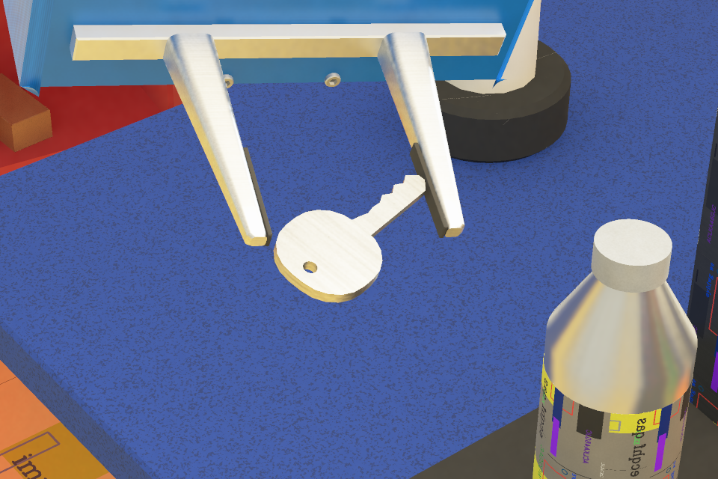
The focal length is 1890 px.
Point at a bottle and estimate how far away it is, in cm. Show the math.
Pixel: (617, 365)
Opposite edges: (544, 345), (695, 359)
Size in pixels = √((695 − 544)² + (359 − 345)²) = 152 px
Real size ≈ 5.9 cm
Distance = focal length × real size / size in pixels = 1890 × 5.9 / 152 = 73.4 cm
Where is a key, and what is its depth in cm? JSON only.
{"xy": [340, 245], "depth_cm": 50.6}
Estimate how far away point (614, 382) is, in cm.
73.2
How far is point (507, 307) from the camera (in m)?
0.939
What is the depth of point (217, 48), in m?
0.545
